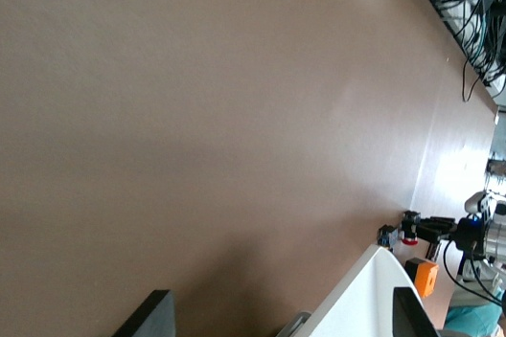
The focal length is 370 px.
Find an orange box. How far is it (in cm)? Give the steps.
Pixel: (422, 271)
Opposite edges: (416, 258), (433, 289)
Apparent size = √((433 - 416)² + (289 - 258)²) = 35 px
True size ≈ 9.4 cm
Depth = focal length · true size / apparent size = 370 · 9.4 / 35 = 99.4 cm
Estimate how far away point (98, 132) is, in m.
0.293
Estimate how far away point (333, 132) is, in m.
0.572
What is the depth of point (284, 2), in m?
0.429
